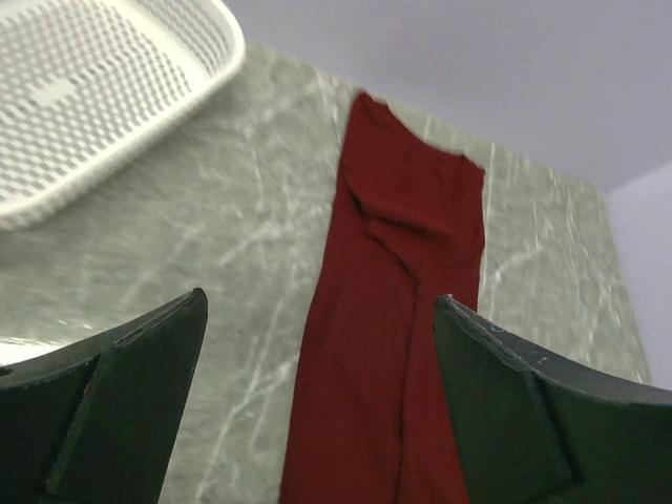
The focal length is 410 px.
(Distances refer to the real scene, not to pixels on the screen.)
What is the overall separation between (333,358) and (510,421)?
0.385m

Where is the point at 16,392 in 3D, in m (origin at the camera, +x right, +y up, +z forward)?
(-0.048, -0.021, 0.062)

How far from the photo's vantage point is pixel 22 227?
14.17 inches

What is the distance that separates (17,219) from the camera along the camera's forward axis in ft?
1.078

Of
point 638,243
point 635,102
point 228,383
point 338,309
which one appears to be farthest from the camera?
point 638,243

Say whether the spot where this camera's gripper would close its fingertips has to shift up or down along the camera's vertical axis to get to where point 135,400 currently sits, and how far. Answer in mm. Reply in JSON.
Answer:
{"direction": "down", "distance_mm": 17}

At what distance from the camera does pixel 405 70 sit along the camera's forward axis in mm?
625

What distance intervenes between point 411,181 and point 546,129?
0.319m

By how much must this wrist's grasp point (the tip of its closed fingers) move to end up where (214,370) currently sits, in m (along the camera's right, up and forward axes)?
(-0.111, -0.095, 0.250)

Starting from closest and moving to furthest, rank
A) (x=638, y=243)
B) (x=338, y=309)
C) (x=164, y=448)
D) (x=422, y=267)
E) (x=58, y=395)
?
(x=58, y=395) → (x=164, y=448) → (x=338, y=309) → (x=422, y=267) → (x=638, y=243)

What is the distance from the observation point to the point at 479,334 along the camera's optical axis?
0.339 ft

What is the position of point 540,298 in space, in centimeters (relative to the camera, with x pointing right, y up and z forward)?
(33.7, -7.2, 67.0)

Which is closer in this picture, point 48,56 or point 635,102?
point 48,56

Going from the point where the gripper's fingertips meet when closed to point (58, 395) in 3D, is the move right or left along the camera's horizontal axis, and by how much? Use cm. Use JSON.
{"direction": "left", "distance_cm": 4.2}

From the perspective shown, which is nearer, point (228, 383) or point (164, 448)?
point (164, 448)

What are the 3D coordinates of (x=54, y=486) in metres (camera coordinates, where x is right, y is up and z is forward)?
(-0.051, -0.042, 0.074)

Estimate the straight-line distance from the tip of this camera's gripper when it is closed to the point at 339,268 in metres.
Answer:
0.353

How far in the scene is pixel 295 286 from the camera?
472 millimetres

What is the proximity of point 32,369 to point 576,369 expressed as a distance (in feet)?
0.352

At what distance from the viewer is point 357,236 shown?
20.79 inches

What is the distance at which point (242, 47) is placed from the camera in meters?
0.444

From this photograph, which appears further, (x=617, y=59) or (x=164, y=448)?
(x=617, y=59)

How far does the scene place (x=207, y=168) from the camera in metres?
0.471

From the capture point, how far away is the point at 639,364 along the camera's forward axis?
74.0 centimetres

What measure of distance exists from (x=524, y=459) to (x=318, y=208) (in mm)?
461

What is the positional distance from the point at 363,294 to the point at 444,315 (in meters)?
0.370

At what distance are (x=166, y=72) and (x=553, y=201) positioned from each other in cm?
70.9
